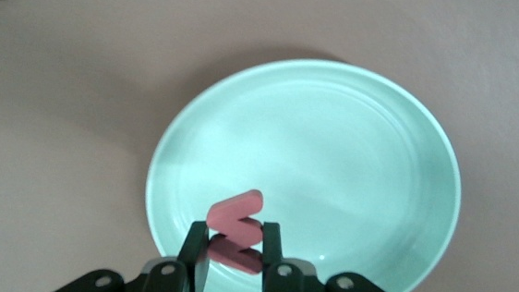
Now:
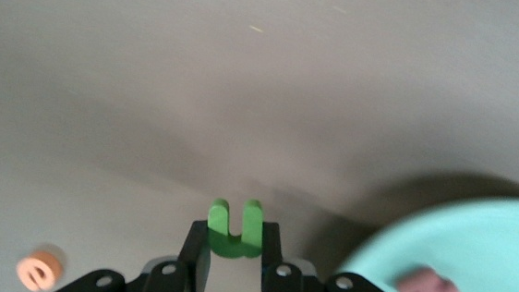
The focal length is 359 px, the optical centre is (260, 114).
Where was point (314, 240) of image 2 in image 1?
[161, 104]
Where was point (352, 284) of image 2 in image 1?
on the gripper
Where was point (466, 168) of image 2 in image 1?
[298, 42]
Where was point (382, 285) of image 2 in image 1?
[220, 148]
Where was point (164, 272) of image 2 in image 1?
on the gripper
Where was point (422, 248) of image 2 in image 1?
[255, 114]
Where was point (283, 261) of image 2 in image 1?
on the gripper
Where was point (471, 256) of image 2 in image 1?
[298, 125]
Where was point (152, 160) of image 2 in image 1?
[5, 7]
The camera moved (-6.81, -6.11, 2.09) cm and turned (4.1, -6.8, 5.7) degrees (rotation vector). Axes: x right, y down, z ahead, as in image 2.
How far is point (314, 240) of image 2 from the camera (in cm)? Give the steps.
Same point in image 1: (161, 104)
Lens distortion: small
Corrected for the turn = (161, 104) rotated by (-4.1, 6.8, -5.7) degrees = (206, 137)
Shift in x = 206 − 314 = -108 px
Pixels from centre = 206 − 260 = -54 px
Depth = (focal length × move right − pixels from centre × move ahead) ÷ shift = (359 × (-6.81) − (-54) × 2.09) ÷ (-108) = (-2444.79 − (-112.86)) ÷ (-108) = -2331.93 ÷ (-108) = 21.6 cm
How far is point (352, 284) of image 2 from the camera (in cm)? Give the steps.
Same point in image 1: it moves with the camera, so can't triangulate
Estimated depth ≈ 10.7 cm
